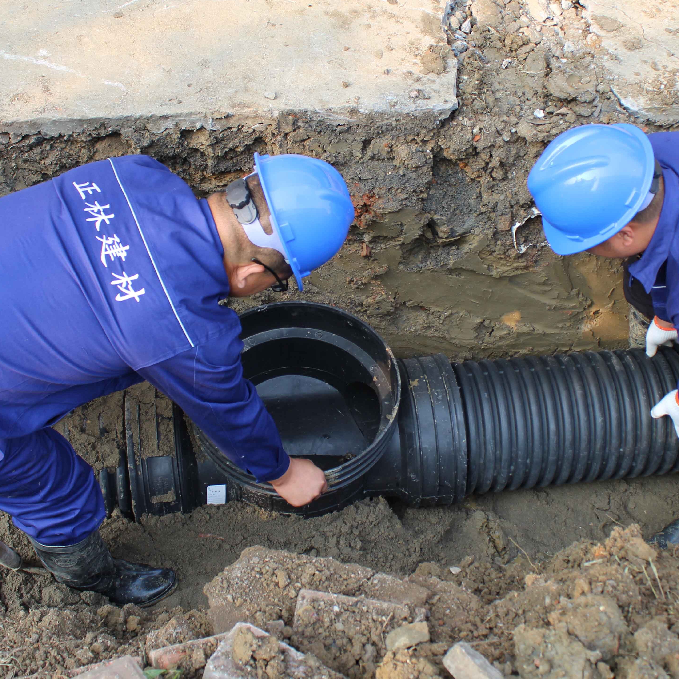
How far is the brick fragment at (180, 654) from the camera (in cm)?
157.6
